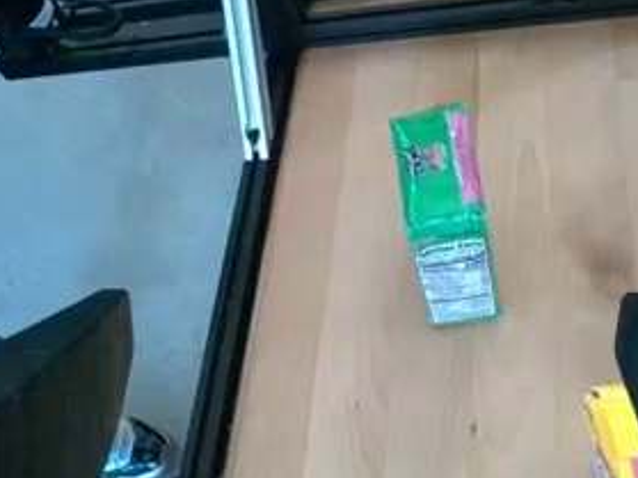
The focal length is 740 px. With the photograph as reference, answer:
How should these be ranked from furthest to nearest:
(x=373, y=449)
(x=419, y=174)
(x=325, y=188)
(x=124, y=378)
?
(x=325, y=188)
(x=373, y=449)
(x=419, y=174)
(x=124, y=378)

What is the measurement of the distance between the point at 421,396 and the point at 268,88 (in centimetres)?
27.3

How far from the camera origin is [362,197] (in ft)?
1.694

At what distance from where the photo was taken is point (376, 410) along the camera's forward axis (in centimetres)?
44.4

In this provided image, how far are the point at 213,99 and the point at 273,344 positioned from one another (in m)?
1.384

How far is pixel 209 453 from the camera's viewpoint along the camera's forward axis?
457 mm

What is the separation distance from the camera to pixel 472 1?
55.2cm

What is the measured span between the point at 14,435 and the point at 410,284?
1.346 feet

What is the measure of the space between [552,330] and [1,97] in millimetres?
1947

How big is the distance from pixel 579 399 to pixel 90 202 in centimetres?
150.6

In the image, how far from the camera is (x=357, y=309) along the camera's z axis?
1.567 ft

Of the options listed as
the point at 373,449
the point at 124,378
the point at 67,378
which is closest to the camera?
the point at 67,378

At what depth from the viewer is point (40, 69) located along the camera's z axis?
26.20 inches

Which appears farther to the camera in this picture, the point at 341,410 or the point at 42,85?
the point at 42,85

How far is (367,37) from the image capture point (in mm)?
580

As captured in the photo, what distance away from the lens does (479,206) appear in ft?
1.149

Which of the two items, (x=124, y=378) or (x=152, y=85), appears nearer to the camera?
(x=124, y=378)

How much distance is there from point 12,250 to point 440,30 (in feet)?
4.755

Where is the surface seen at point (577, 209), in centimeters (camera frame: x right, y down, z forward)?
(16.2, -1.9, 46.6)

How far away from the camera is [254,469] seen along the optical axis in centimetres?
44.8

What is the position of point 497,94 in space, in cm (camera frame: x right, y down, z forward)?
(12.7, -10.3, 52.4)

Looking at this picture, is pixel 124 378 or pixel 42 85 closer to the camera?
pixel 124 378

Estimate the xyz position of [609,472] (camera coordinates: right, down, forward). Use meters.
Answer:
(0.110, 0.088, 0.287)
